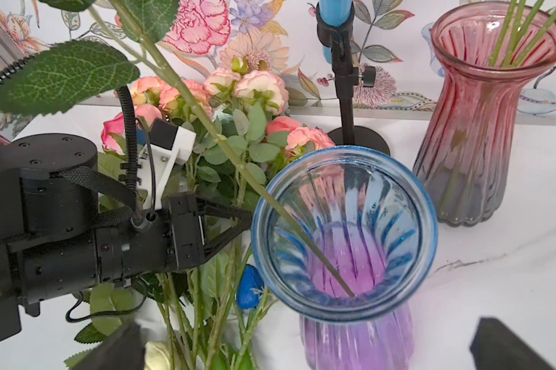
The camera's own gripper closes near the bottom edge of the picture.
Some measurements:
(1) How should I move, left or right, to get my gripper in line with the purple vase at [359, 361]? Reply in plain English.
Solution: Confirmed: right.
(2) In the wrist-mounted camera's picture, how far above or below the tool's aim does the purple vase at [359, 361] appear? Reply in plain English.
Solution: Target offset 16.1 centimetres down.
(3) How far in front of the tool tip does the purple vase at [359, 361] sit along the gripper's pointing direction, ignoring sideways offset? Reply in plain English.
Solution: Approx. 10.3 centimetres.
